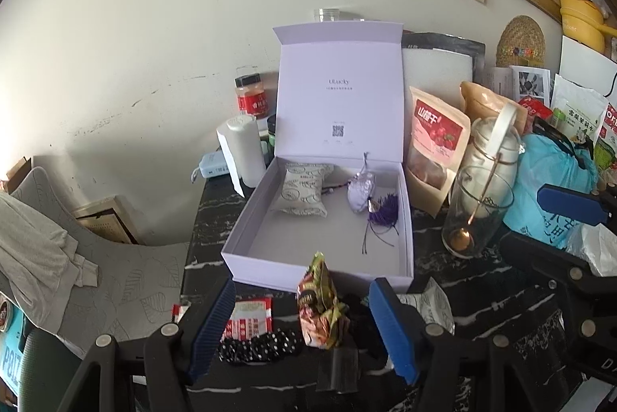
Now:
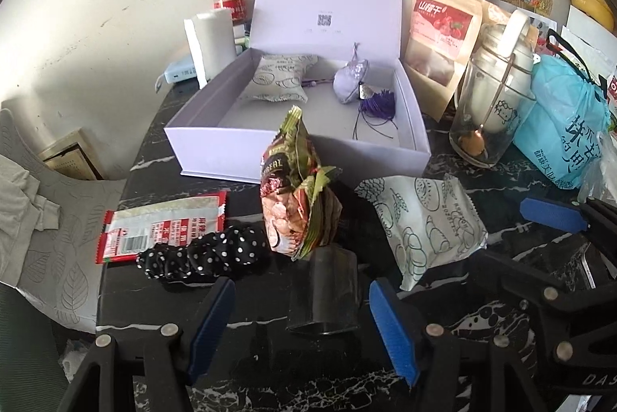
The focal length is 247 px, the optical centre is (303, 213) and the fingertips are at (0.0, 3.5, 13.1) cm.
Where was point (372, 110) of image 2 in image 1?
[378, 220]
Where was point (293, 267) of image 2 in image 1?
[319, 352]
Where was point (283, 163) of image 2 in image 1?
[313, 298]
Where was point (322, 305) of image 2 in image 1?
[336, 378]
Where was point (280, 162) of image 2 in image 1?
[311, 297]
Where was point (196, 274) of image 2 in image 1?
[256, 358]
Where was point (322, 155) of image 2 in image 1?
[338, 283]
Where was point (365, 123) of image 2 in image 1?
[372, 232]
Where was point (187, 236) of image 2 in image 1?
[246, 332]
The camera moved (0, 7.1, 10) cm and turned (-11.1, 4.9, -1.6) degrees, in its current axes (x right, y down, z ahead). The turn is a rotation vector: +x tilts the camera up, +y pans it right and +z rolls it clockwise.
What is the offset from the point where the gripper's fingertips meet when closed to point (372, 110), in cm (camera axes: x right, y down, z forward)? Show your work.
Same point in image 1: (378, 220)
Lens distortion: too large to triangulate
Depth by eye ≈ 27.9 cm
Right of the camera ≈ 8.6 cm
Down from the camera ≈ -12.8 cm
Offset = (right, down, depth) − fingertips = (8.6, -12.8, 27.9) − (0.0, 3.5, 13.1) = (8.6, -16.3, 14.8) cm
If I closed now, would that point be between the fingertips? no
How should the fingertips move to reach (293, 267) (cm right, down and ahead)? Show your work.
Same point in image 1: (319, 352)
Lens distortion: too large to triangulate
Depth by eye ≈ 19.2 cm
Right of the camera = (x − centre x) × depth / focal length = (293 − 303) × 19.2 / 247 = -0.8 cm
Down from the camera = (y − centre y) × depth / focal length = (267 − 213) × 19.2 / 247 = 4.2 cm
Offset = (right, down, depth) − fingertips = (-0.8, 4.2, 19.2) − (0.0, 3.5, 13.1) = (-0.8, 0.7, 6.1) cm
If I closed now, would that point be between the fingertips? no
